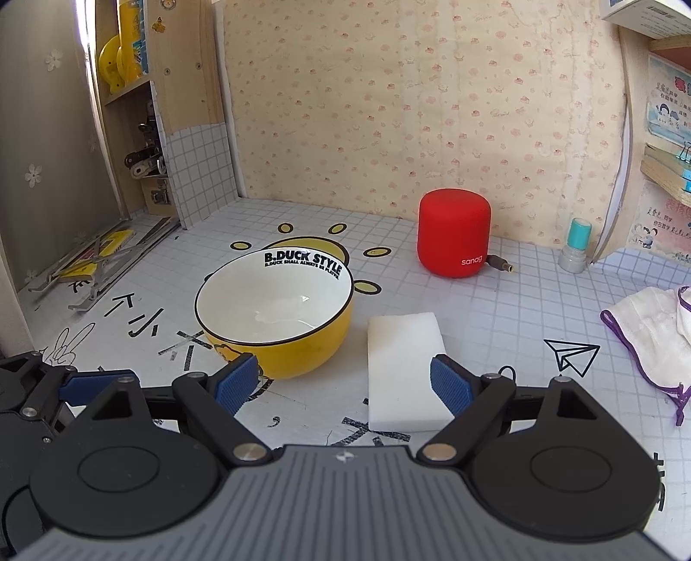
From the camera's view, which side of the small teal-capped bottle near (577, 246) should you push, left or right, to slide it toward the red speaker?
right
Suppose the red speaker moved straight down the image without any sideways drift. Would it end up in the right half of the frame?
yes
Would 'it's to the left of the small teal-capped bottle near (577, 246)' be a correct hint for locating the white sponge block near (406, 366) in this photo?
yes
